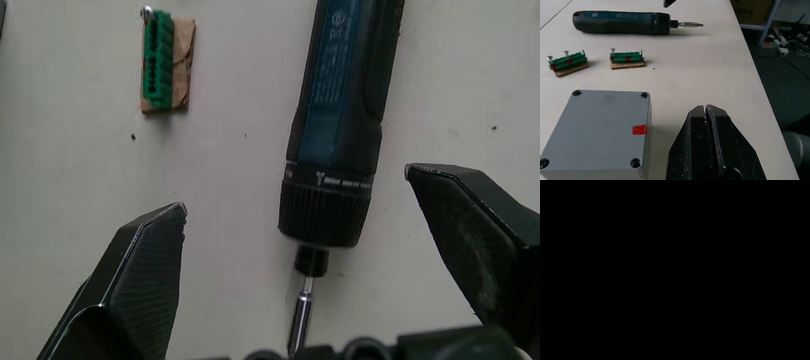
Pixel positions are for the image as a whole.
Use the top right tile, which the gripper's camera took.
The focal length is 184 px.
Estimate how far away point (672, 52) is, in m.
0.316
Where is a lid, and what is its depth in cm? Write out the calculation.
Position in the image: (599, 125)
Endpoints: (552, 133), (645, 137)
Size in the image = √((645 − 552)² + (137 − 133)²) = 93 px
True size ≈ 7.0 cm
Depth = focal length × true size ÷ size in the image = 184 × 7.0 ÷ 93 = 13.8 cm
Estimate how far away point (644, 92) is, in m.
0.177
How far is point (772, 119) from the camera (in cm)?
24.0
